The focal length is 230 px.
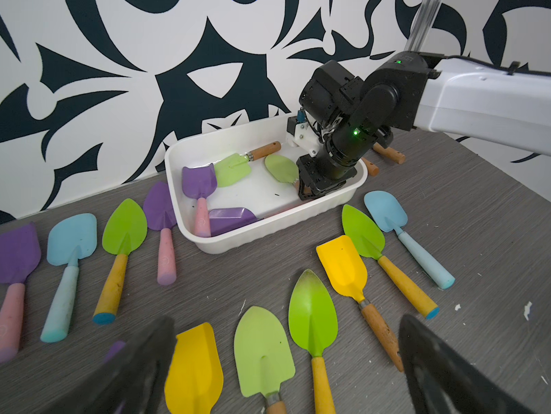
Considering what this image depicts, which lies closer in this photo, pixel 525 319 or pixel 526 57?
pixel 525 319

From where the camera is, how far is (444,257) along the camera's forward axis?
41.5 cm

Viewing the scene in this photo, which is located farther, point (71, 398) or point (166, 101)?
point (166, 101)

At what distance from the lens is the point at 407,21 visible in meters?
0.64

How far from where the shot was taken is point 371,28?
59.4 cm

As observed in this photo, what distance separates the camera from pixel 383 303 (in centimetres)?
36.4

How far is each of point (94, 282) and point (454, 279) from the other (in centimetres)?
56.6

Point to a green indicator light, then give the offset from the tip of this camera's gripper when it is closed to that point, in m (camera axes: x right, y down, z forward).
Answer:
(355, 132), offset (0.103, -0.138, 0.201)

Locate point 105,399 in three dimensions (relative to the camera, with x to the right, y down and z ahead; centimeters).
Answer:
(-4.5, 4.8, 6.4)

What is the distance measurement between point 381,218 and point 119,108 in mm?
541

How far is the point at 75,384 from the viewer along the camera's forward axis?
0.30 metres

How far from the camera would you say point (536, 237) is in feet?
1.45

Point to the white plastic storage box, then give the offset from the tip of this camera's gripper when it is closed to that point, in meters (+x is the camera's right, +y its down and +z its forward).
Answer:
[266,229], offset (-0.017, -0.013, 0.286)

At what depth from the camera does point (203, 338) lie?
1.021 feet

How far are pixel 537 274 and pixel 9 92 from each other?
2.965ft

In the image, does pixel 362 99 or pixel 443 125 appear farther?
pixel 362 99

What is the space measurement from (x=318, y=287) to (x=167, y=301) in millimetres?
232

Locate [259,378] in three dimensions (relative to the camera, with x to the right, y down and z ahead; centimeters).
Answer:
(-2.0, 20.4, 30.2)

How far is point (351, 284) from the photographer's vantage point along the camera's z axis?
0.38 m
